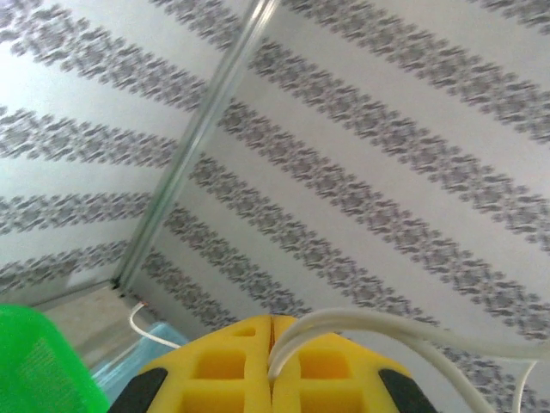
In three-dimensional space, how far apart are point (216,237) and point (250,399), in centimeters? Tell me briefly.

The distance of point (216,237) from point (250,399) is about 70.9 centimeters.

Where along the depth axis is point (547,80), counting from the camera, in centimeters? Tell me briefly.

Relative to the camera, point (547,80) sits at a depth of 51.4 centimeters.

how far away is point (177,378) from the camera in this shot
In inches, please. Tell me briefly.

From the viewpoint of this photo, point (177,378) is 2.4 inches away.

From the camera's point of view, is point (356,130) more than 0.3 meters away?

yep

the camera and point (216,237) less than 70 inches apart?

yep

